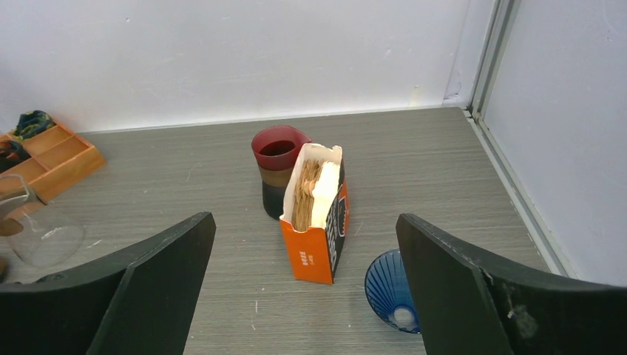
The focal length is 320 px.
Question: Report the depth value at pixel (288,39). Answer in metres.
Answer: 0.638 metres.

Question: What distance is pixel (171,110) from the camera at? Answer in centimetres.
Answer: 76.1 centimetres.

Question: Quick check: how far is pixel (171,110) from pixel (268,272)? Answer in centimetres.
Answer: 50.8 centimetres.

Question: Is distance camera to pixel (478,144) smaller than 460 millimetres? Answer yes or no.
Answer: No.

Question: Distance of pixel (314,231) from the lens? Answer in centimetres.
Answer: 34.0 centimetres.

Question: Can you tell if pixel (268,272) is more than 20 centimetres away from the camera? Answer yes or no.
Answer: Yes.

